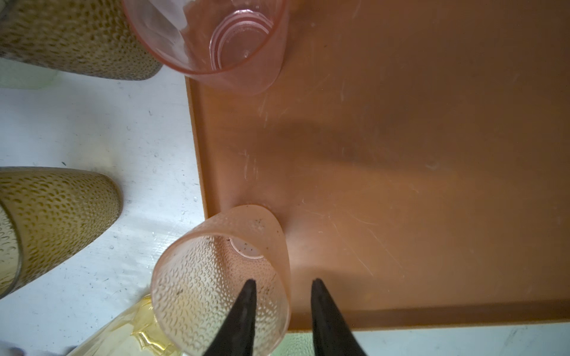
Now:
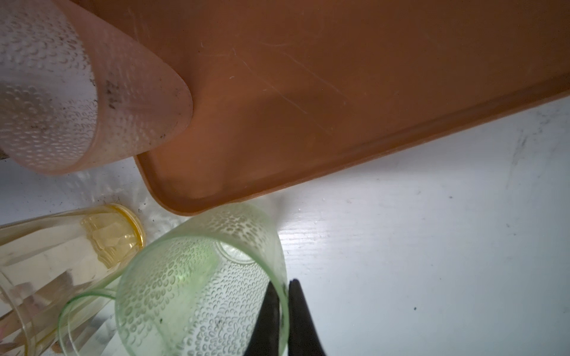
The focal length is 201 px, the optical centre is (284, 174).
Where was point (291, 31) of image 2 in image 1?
[379, 216]
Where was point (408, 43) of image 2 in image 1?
[458, 252]
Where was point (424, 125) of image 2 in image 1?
[455, 307]
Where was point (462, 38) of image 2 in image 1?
[493, 260]
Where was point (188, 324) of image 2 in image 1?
out of view
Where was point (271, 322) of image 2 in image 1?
on the gripper
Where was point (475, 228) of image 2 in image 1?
out of view
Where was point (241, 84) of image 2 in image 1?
[327, 239]
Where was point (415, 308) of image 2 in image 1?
out of view
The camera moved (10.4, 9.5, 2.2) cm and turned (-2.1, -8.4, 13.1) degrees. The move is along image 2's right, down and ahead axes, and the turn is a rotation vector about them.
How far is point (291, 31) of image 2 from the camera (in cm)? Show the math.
In image 1: (379, 216)
Lens distortion: small, but non-square pixels can throw off triangulation
Depth ~ 13.4 cm
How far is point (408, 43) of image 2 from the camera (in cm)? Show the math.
In image 1: (458, 252)
Lens distortion: small, but non-square pixels can throw off triangulation
Depth ~ 12.6 cm
